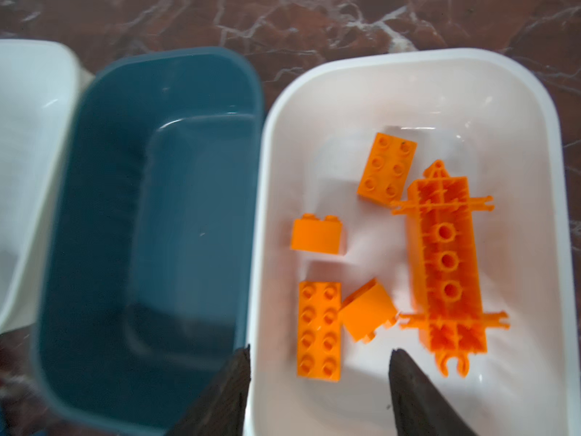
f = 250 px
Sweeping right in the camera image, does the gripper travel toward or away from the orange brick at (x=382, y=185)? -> Toward.
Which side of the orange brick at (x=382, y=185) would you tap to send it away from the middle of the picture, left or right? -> Left.
